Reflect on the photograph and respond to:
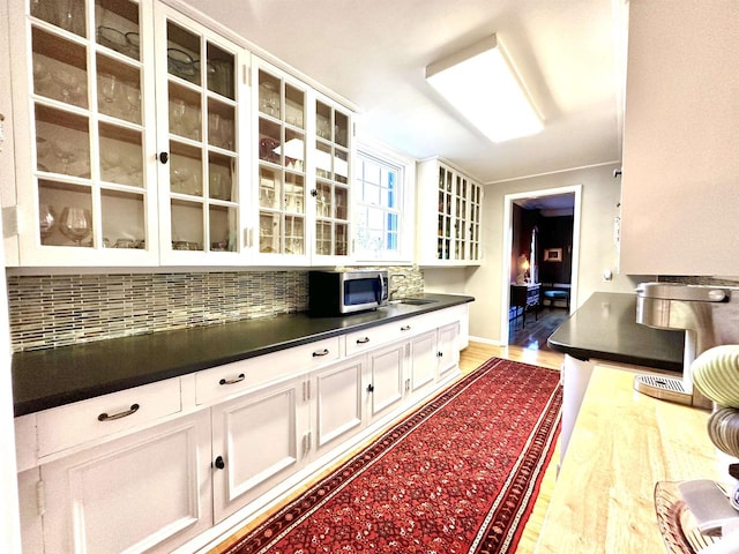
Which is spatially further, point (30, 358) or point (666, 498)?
point (30, 358)

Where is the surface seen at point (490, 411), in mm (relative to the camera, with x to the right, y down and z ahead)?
(945, 1053, 2357)

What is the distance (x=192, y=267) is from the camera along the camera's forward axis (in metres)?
1.48

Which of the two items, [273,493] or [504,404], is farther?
[504,404]

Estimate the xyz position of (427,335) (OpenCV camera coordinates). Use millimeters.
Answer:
(503, 503, 2600)

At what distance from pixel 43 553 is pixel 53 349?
702 mm

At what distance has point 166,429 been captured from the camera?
1102 millimetres

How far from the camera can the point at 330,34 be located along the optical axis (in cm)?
148

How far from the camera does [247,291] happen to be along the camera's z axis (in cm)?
190

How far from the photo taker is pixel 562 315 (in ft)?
22.4

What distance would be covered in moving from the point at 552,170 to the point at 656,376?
11.2 feet

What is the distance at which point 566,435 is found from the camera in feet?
4.65

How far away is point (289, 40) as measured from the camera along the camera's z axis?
1.52 meters

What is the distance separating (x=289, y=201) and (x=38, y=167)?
1019 millimetres

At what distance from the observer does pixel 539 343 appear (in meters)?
4.39

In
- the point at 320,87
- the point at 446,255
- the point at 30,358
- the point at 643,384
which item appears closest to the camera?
the point at 643,384

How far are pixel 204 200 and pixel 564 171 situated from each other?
4055 millimetres

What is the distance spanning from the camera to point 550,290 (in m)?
8.10

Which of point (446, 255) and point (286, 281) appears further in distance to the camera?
point (446, 255)

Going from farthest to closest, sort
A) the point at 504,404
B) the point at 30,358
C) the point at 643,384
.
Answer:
1. the point at 504,404
2. the point at 30,358
3. the point at 643,384

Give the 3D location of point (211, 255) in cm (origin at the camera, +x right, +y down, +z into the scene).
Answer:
(-76, -10, 145)

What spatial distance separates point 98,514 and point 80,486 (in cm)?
13

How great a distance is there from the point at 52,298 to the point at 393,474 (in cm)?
179
